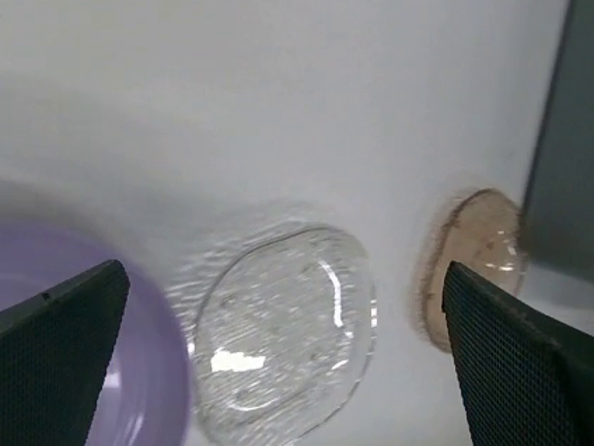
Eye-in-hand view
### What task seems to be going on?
Handling dishes on a table

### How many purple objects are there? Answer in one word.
One

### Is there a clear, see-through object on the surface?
Yes, a clear, rounded object lies on the pale surface.

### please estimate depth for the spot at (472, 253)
474 mm

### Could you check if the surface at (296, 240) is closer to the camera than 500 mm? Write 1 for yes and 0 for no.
1

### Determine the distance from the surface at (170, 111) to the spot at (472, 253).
302 mm

